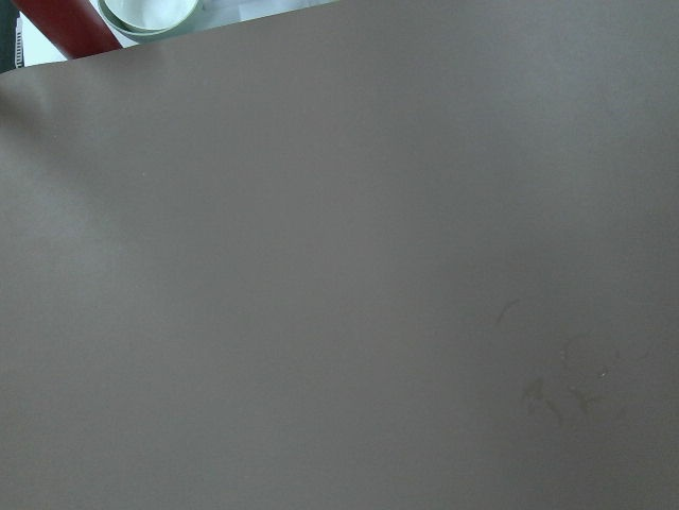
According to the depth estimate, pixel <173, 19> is 64cm from the camera.
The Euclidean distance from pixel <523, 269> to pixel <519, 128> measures 15cm.
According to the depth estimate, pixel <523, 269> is 48cm from the camera.
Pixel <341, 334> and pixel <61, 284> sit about 28cm from each other.
